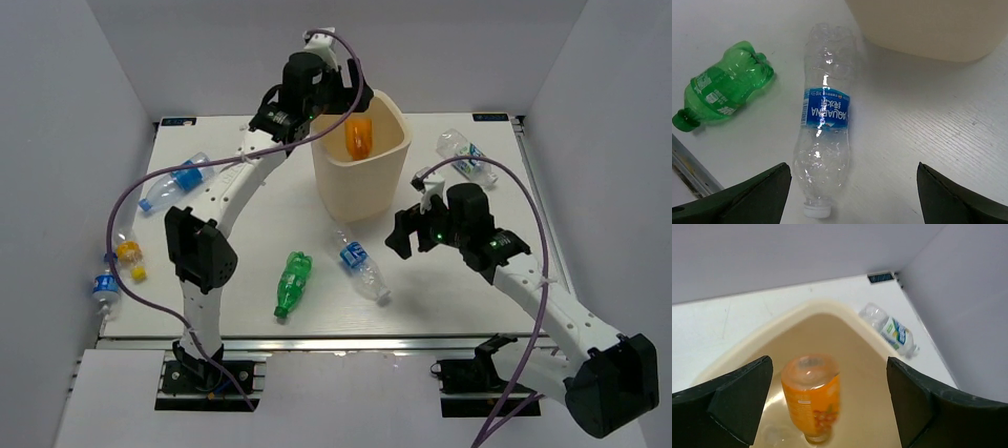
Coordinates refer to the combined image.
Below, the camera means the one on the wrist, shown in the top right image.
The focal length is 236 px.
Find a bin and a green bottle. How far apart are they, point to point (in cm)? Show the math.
Bin: at (941, 25), depth ≈ 21.5 cm
Green bottle: at (725, 85), depth ≈ 30.2 cm
Difference in the image plane ≈ 25.3 cm
Depth difference = 30.2 − 21.5 = 8.7 cm
Distance = √(difference in the image plane² + depth difference²) = √(25.3² + 8.7²) = 26.8 cm
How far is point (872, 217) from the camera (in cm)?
29.4
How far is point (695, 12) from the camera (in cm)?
38.9
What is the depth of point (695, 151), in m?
0.364
